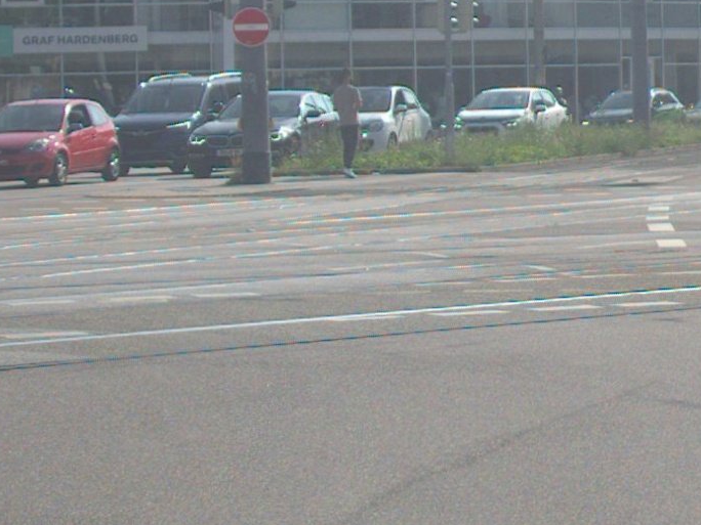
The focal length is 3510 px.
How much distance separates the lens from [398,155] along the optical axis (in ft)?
194

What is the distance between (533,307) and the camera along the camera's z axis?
74.5ft

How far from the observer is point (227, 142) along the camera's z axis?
6037cm

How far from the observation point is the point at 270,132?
60.7 metres

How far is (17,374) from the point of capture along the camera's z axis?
60.4ft

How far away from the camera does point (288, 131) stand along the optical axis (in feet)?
179

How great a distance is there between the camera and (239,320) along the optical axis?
22189 mm

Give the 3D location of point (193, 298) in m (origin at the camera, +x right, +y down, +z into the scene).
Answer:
(-1.10, 0.25, 24.66)

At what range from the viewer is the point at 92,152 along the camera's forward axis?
58.8m

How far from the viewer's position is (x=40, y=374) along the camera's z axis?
722 inches

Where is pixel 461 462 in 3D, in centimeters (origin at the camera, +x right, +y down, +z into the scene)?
(46, 83, 1462)
